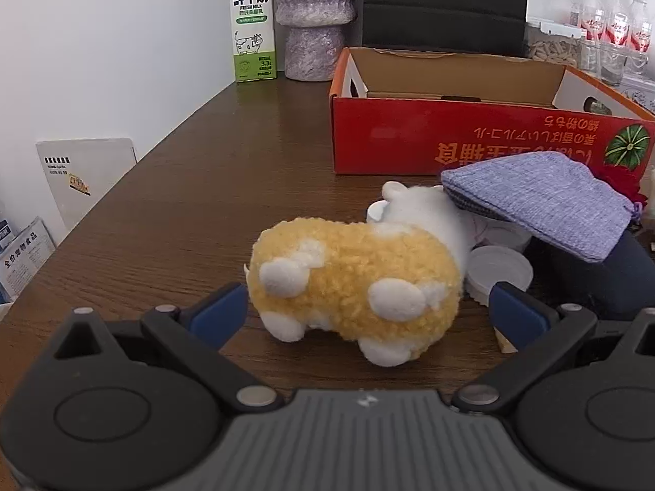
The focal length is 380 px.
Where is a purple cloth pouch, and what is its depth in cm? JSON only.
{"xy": [539, 201], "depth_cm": 18.3}
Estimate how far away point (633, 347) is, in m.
0.064
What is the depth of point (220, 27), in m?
0.654
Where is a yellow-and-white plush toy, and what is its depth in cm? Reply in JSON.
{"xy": [356, 282], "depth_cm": 15.2}
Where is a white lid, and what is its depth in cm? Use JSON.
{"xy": [499, 271], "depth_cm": 20.6}
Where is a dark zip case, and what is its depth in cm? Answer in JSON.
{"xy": [620, 279], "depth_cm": 18.0}
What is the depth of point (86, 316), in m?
0.073
